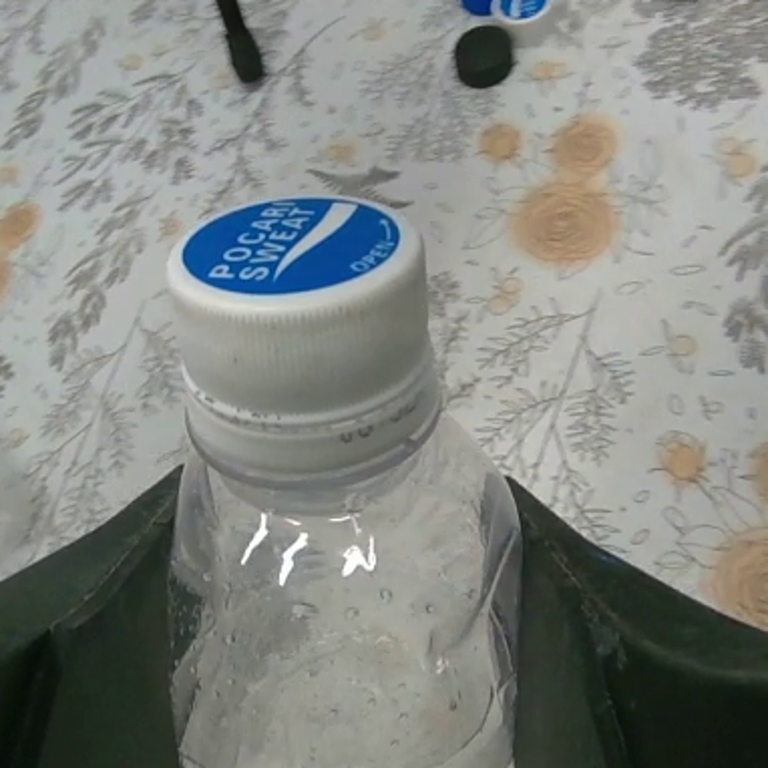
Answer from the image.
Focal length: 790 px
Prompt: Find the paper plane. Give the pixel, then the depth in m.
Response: I can't find the paper plane in this picture.

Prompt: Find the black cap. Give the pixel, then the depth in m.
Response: (483, 57), 0.383 m

